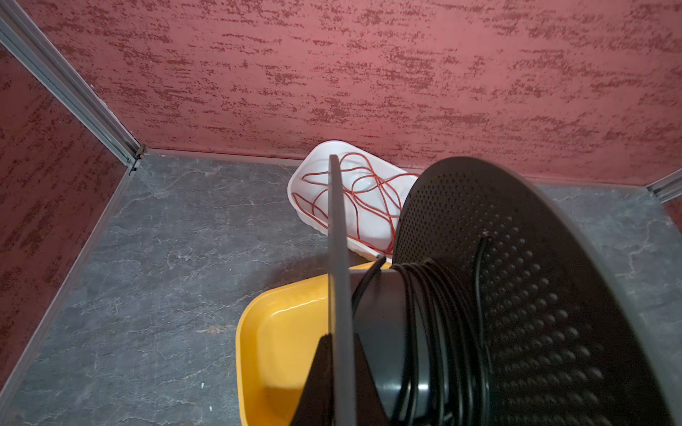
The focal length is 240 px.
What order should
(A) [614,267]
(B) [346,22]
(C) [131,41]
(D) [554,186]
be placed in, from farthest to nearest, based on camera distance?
(D) [554,186]
(A) [614,267]
(C) [131,41]
(B) [346,22]

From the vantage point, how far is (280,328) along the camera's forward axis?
0.359 metres

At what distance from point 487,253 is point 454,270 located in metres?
0.027

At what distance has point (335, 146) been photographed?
17.95 inches

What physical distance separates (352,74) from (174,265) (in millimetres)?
409

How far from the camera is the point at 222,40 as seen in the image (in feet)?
1.107

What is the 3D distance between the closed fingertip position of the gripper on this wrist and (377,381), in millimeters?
22

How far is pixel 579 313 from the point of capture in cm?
6.5

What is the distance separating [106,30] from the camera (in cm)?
33.7

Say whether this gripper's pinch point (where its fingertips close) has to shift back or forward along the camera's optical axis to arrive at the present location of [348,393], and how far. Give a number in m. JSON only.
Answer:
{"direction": "back", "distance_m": 0.038}

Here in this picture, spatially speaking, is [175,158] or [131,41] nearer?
[131,41]

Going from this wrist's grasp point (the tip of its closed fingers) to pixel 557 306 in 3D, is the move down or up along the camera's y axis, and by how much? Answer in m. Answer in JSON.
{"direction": "up", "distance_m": 0.024}

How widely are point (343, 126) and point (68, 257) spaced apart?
0.543 metres

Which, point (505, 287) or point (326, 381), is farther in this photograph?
point (505, 287)

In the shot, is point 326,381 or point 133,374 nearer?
point 326,381

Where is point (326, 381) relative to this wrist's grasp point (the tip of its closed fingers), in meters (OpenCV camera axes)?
(-0.003, -0.005, -0.025)

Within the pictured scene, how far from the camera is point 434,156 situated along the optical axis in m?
0.509

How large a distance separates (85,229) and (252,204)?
0.317 meters

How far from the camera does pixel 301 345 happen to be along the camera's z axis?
352mm

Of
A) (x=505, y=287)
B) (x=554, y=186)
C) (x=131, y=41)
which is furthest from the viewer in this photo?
(x=554, y=186)

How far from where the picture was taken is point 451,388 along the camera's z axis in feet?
0.322

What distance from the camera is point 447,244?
0.438 feet

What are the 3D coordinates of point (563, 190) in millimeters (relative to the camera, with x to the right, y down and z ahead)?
(490, -43, 519)

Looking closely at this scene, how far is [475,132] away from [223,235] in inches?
19.55

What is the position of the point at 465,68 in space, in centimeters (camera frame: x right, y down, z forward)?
(18.7, -19.6, 35.0)

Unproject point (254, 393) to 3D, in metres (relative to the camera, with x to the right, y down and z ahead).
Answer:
(-0.106, 0.217, 0.304)

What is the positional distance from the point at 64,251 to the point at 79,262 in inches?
1.29
